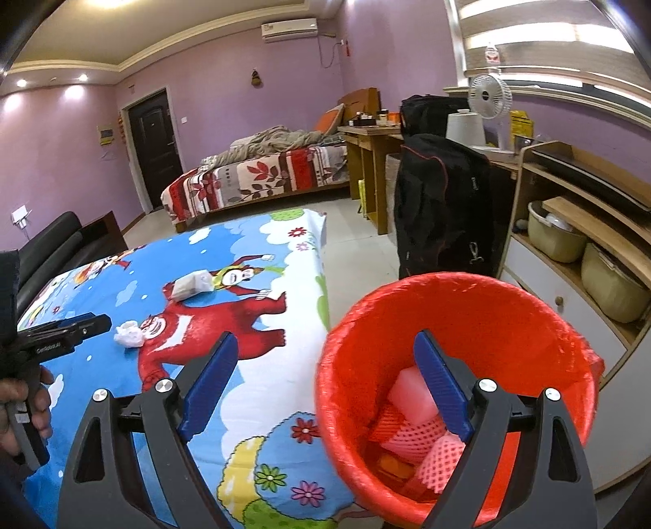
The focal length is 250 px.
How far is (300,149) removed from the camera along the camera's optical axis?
237.2 centimetres

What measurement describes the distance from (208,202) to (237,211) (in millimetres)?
386

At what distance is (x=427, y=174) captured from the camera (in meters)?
0.682

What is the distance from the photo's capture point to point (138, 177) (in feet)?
10.349

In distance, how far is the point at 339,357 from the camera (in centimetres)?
19.9

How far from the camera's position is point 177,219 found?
2.192 metres

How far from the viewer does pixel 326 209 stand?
2.212 m

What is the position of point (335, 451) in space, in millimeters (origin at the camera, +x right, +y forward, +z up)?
(5, 128, -115)

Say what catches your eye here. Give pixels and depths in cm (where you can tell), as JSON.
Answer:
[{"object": "black bag", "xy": [439, 212], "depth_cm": 68.0}, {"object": "wooden cabinet", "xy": [597, 227]}, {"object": "red bin", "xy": [522, 339], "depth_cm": 21.9}, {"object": "pink foam block", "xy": [411, 393], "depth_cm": 27.6}, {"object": "tissue", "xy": [128, 334], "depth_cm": 25.4}, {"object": "pack", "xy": [191, 285], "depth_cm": 33.7}]

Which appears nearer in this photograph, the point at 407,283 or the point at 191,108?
the point at 407,283

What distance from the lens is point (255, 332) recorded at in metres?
0.279

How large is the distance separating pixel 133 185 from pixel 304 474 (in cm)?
468.7

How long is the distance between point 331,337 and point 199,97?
4.101m

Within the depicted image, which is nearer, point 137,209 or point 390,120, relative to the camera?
point 390,120

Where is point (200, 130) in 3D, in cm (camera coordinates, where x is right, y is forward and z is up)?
(-191.3, 301.4, 210.2)

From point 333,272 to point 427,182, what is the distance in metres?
0.845

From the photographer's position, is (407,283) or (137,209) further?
(137,209)

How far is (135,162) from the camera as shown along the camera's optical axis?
9.958ft
